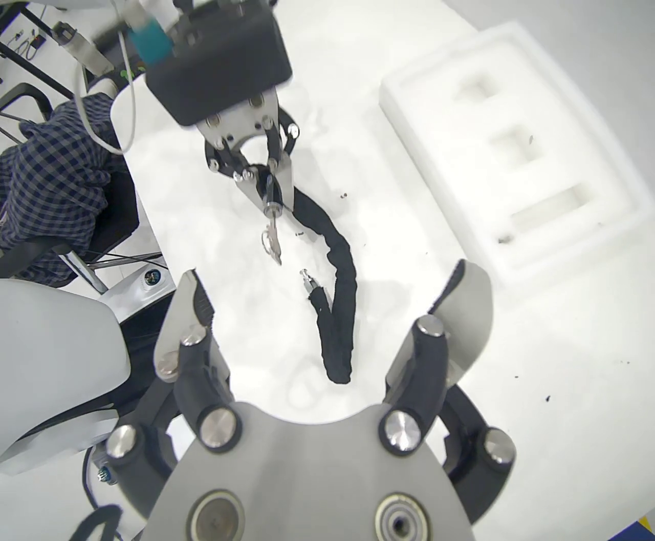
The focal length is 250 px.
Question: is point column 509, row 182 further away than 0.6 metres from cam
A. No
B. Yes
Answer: A

